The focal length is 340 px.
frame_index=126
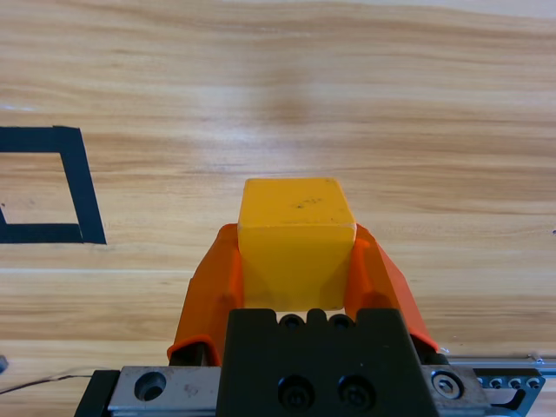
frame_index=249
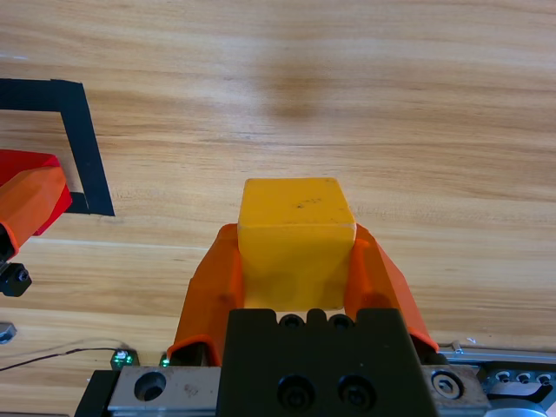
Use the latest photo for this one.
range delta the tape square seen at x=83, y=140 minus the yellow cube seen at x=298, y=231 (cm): 11.8
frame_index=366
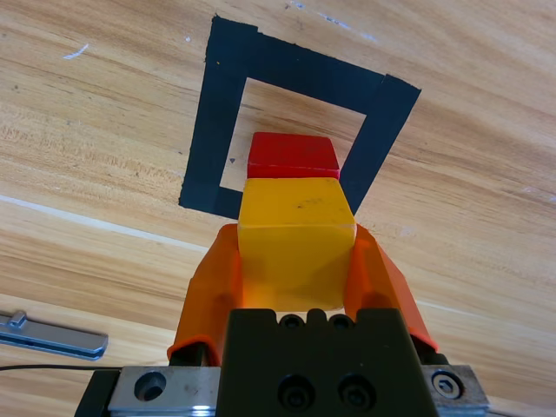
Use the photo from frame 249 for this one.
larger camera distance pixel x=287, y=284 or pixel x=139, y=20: pixel x=139, y=20
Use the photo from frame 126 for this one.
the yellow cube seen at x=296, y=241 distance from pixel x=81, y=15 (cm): 21.7
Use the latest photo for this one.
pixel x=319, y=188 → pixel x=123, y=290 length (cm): 18.0
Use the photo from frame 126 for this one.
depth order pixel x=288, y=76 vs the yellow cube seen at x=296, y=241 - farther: pixel x=288, y=76
